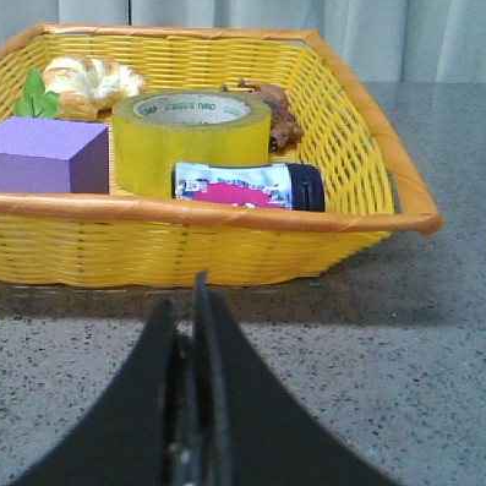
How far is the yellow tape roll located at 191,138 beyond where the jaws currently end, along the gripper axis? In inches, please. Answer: about 10.2 in
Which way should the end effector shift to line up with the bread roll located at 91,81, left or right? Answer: left
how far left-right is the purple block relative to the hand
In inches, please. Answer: 2.9 in to the left
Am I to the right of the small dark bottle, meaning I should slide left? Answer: no
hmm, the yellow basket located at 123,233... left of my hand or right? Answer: left
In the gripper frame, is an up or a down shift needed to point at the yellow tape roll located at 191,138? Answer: down
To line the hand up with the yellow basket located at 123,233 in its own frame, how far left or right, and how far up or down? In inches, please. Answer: 1.1 in to the left, then 1.7 in down
